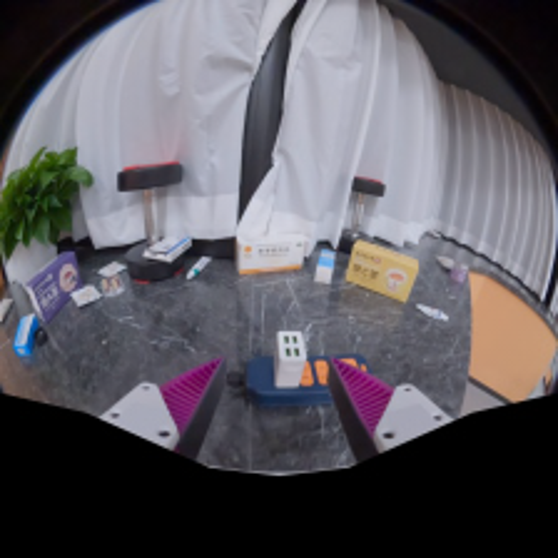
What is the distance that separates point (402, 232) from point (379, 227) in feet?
0.353

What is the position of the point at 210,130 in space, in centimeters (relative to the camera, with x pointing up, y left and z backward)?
(33.1, 15.5, -38.8)

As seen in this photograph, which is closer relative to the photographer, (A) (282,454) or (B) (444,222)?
(A) (282,454)

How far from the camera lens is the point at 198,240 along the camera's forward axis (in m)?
0.556

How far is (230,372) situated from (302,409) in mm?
110

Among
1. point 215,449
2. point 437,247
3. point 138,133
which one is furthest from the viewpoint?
point 437,247

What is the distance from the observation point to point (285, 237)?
0.551m

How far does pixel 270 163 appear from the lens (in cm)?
49.1

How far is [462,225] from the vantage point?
1261 millimetres

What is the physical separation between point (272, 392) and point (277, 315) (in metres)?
0.190

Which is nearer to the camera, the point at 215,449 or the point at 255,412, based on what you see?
the point at 215,449

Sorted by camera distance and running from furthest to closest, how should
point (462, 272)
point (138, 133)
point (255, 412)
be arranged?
1. point (462, 272)
2. point (138, 133)
3. point (255, 412)

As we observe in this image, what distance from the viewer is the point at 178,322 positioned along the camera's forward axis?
35.3 cm

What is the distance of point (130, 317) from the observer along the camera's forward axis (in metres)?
0.339

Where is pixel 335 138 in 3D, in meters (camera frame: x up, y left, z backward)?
(0.350, -0.139, -0.450)

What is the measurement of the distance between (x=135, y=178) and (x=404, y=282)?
64.0 cm

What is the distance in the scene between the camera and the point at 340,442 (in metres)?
0.193

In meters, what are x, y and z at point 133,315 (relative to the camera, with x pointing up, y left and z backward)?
(-0.071, 0.281, -0.346)

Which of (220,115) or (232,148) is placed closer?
(220,115)

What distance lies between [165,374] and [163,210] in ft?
1.402

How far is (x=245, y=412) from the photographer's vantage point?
0.742 ft

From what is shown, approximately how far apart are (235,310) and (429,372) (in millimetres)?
382

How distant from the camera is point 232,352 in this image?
1.028ft
